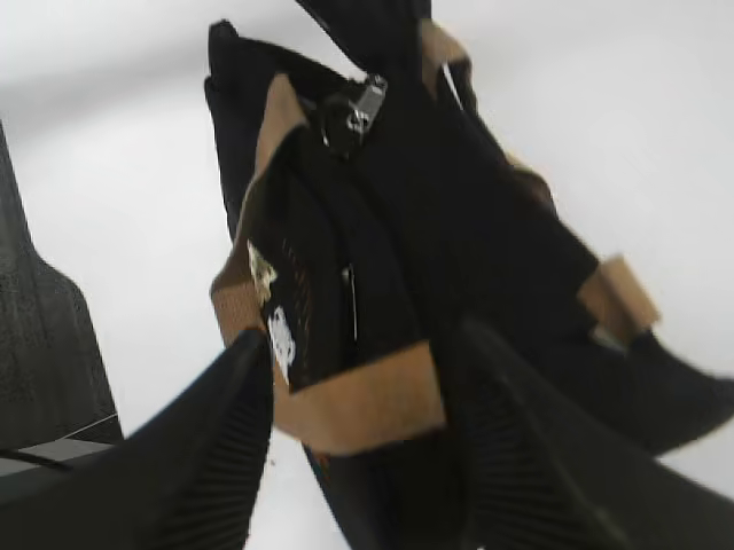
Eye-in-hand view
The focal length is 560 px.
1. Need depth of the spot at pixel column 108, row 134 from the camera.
46.1 centimetres
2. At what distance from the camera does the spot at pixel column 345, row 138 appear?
23.5 centimetres
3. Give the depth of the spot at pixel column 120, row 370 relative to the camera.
38.2 centimetres
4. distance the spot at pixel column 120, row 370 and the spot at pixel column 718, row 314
39.5 centimetres
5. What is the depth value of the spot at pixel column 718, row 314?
36.6 centimetres
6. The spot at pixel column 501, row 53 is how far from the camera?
46.3 centimetres
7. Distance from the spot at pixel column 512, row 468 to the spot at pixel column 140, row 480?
5.0 centimetres
